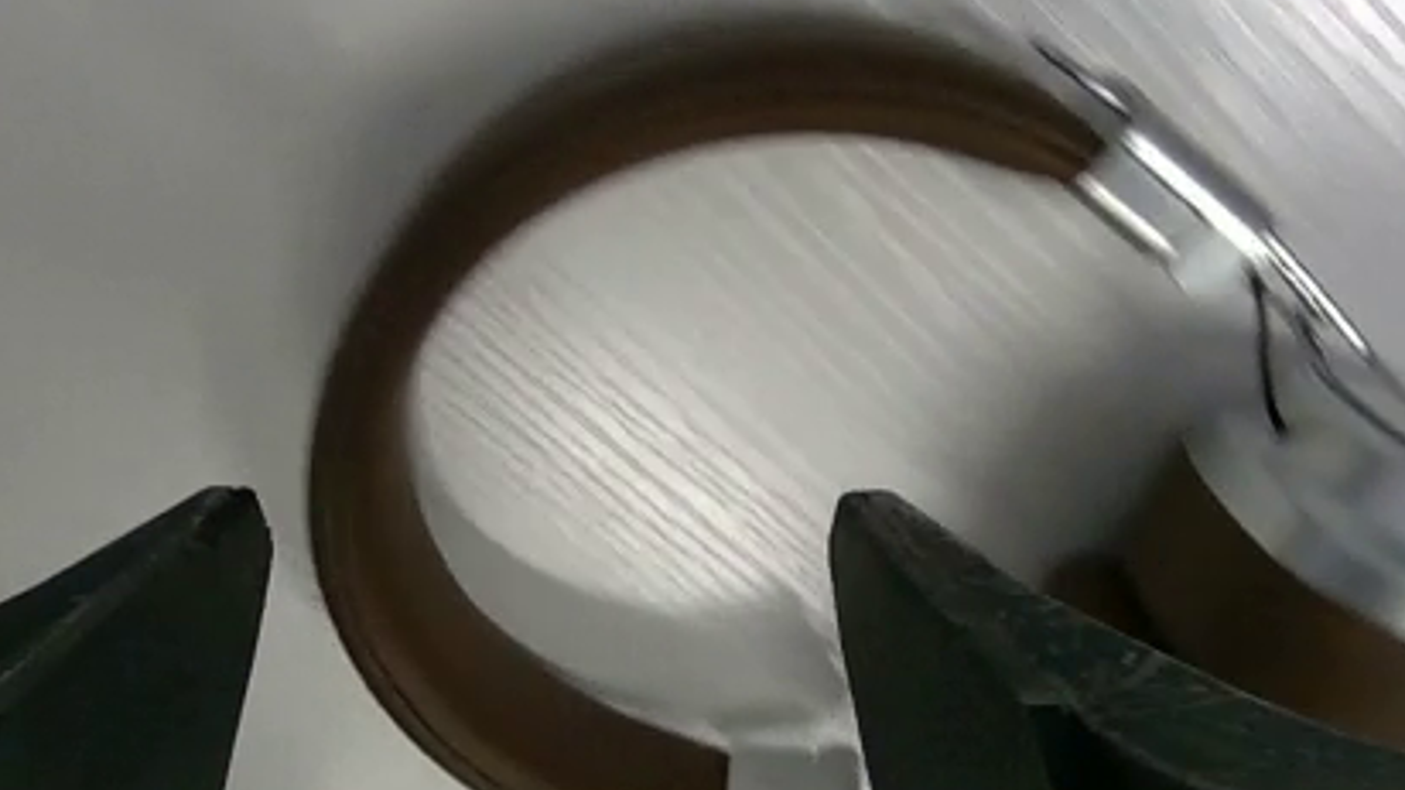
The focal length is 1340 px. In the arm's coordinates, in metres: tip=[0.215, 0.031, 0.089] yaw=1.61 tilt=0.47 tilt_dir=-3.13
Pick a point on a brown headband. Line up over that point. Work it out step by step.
Brown headband: at (565, 760)
Going straight down, the gripper lands at: (552, 262)
Offset right in the picture ≈ 0.001 m
Offset up in the picture ≈ -0.087 m
Picture right, in the arm's axes = (cos(yaw), sin(yaw)) = (cos(1.61), sin(1.61)) = (-0.039, 0.999)
Picture up, in the arm's axes = (-sin(yaw), cos(yaw)) = (-0.999, -0.039)
Move = offset right * picture right + offset up * picture up = 0.001 * (-0.039, 0.999) + (-0.087) * (-0.999, -0.039) = (0.087, 0.004) m
Target = tip + move = (0.215, 0.031) + (0.087, 0.004) = (0.302, 0.035) m
Length of the move = sqrt(0.087^2 + 0.004^2) = 0.087 m
Lined up before moving (within 0.02 m)? 0.087 >= 0.02, so no
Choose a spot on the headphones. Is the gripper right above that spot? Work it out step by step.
Headphones: at (1372, 555)
Going straight down, the gripper lands at: (552, 262)
Offset right in the picture ≈ 0.112 m
Offset up in the picture ≈ -0.022 m
Picture right, in the arm's axes = (cos(yaw), sin(yaw)) = (cos(1.61), sin(1.61)) = (-0.039, 0.999)
Picture up, in the arm's axes = (-sin(yaw), cos(yaw)) = (-0.999, -0.039)
Move = offset right * picture right + offset up * picture up = 0.112 * (-0.039, 0.999) + (-0.022) * (-0.999, -0.039) = (0.018, 0.113) m
Target = tip + move = (0.215, 0.031) + (0.018, 0.113) = (0.233, 0.144) m
Length of the move = sqrt(0.018^2 + 0.113^2) = 0.114 m
Lined up (within 0.02 m)? 0.114 >= 0.02, so no
